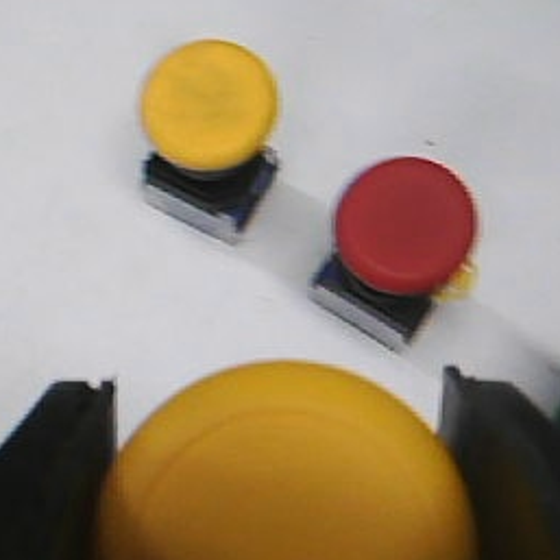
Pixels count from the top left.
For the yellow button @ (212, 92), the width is 3.6 centimeters.
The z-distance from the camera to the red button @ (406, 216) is 27.8 centimeters.
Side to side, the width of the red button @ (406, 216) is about 3.6 centimeters.
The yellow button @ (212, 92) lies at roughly 28.7 centimeters from the camera.
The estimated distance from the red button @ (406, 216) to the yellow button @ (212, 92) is 6.2 centimeters.
